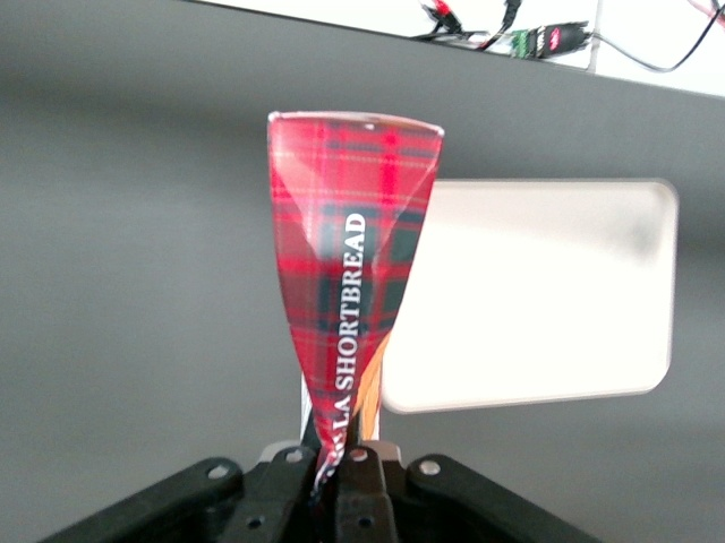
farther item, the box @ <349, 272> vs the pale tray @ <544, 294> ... The pale tray
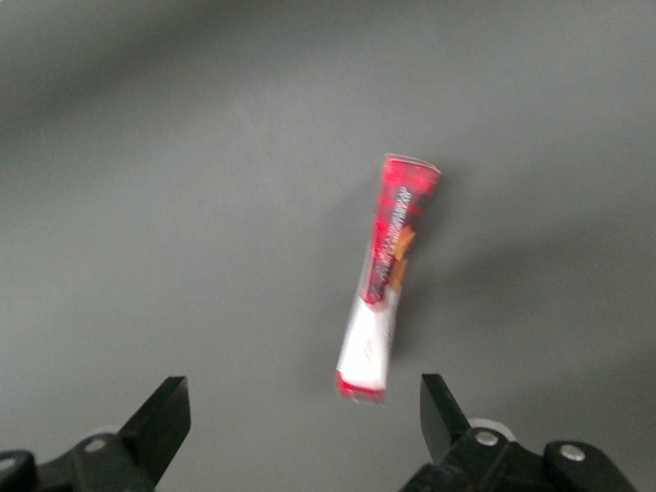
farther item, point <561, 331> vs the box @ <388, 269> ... Point <561, 331>
